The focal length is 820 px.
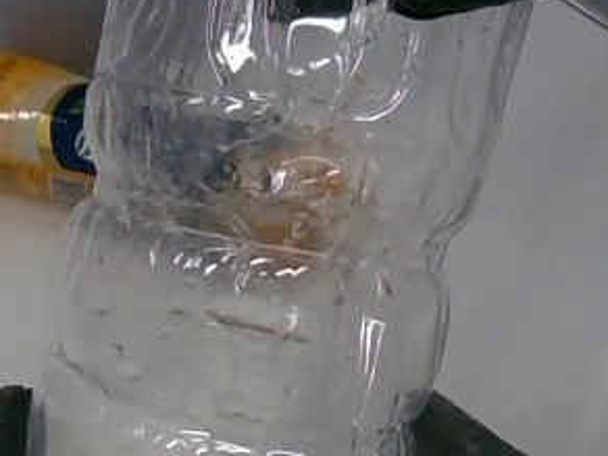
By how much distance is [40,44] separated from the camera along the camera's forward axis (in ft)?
1.350

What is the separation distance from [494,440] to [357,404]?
2.1 centimetres

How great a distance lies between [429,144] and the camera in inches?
4.78

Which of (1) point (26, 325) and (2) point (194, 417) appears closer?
(2) point (194, 417)

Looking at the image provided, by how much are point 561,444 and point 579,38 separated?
29.5 cm

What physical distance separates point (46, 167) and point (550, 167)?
11.68 inches

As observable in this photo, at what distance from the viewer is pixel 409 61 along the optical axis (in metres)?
0.117

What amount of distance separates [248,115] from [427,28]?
0.090 feet

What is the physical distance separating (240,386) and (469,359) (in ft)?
1.058

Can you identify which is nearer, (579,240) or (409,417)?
(409,417)

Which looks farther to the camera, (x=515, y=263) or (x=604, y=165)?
(x=604, y=165)

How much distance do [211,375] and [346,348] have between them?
2.0 cm

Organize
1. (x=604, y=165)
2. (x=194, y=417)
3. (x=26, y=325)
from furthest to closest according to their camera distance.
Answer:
(x=604, y=165)
(x=26, y=325)
(x=194, y=417)

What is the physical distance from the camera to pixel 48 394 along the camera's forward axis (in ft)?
0.411

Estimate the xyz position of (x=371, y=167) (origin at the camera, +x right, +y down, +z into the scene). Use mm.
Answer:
(10, -8, 119)

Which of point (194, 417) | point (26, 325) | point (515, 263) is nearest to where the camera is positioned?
point (194, 417)

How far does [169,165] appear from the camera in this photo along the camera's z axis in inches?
4.68

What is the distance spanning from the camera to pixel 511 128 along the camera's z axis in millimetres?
517

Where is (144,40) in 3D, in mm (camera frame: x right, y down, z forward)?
(-23, -27, 119)

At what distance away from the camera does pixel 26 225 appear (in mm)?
412

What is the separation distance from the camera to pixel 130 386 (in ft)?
0.392

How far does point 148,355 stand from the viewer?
0.390 ft

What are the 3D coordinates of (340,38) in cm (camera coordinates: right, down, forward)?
(0.5, -2.5, 11.5)
